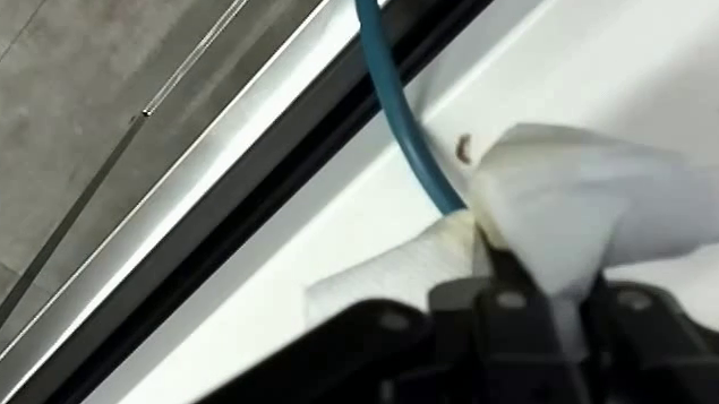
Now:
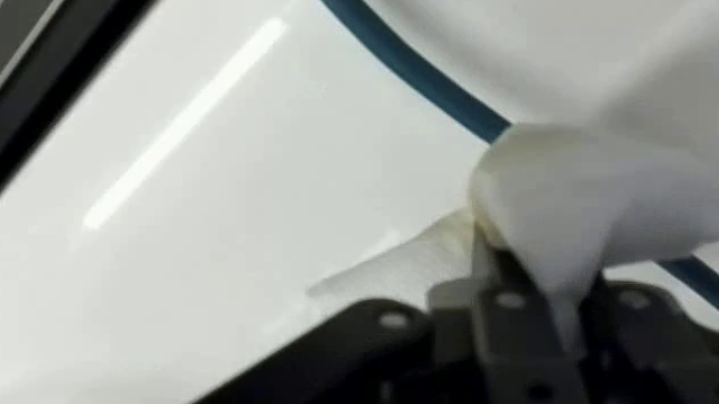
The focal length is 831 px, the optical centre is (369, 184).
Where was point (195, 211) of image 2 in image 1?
hidden
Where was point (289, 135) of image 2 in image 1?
hidden
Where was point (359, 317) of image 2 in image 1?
on the gripper
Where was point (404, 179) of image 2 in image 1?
hidden
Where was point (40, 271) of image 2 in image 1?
out of view
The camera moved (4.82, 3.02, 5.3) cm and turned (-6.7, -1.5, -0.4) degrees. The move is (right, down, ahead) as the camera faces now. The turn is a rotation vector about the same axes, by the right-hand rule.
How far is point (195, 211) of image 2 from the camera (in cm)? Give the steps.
In image 1: hidden, so can't triangulate
Estimated depth ≈ 28.7 cm
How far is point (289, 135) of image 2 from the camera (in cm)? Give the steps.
In image 1: hidden, so can't triangulate
Estimated depth ≈ 26.6 cm
